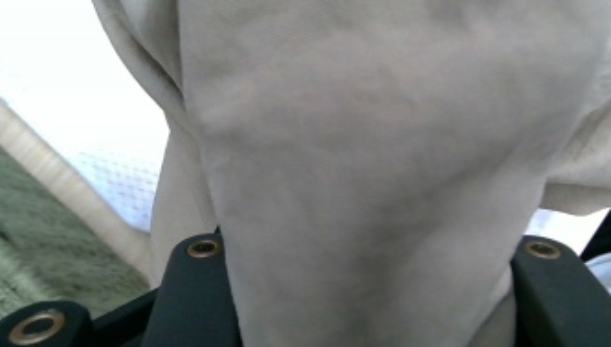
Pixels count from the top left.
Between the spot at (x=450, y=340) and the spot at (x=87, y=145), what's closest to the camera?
the spot at (x=450, y=340)

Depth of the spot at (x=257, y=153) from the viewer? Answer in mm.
61 mm

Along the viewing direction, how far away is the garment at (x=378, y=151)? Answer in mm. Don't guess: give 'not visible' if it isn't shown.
57 mm

